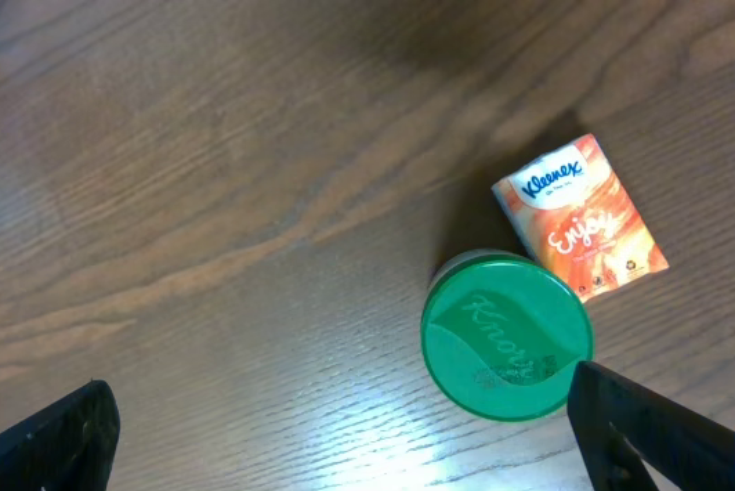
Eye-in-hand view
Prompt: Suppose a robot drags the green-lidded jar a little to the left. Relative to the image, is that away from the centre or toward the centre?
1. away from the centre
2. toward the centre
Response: 2. toward the centre

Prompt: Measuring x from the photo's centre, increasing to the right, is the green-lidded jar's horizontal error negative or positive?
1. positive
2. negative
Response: 1. positive

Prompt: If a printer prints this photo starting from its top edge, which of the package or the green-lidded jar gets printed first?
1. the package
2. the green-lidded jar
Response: 1. the package

